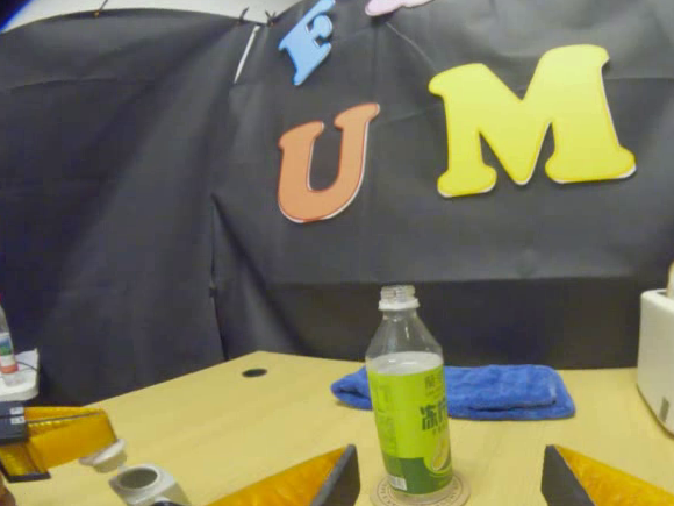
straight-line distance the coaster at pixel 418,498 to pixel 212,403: 475 mm
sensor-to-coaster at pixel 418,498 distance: 243 mm
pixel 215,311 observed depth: 1160 mm
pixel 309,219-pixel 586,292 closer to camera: Pixel 586,292
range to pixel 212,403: 608 mm
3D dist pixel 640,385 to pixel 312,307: 703 mm
